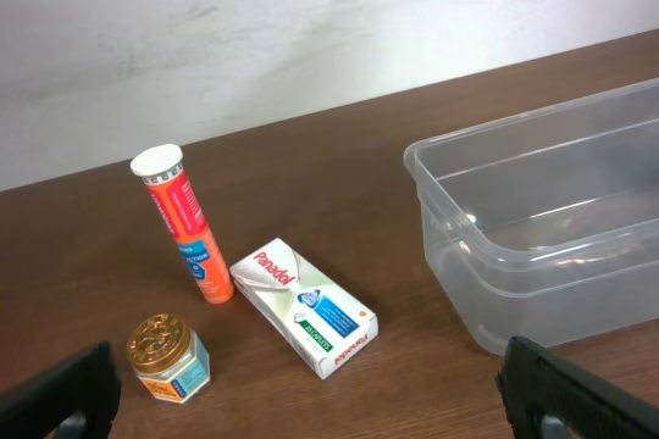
### Going by the picture, should the slim orange tube be shifted left or right to make it less off-centre?
(A) right (B) left
A

### Measuring x from the photo's centre, increasing to the right, is the slim orange tube's horizontal error positive or negative?
(A) positive (B) negative
B

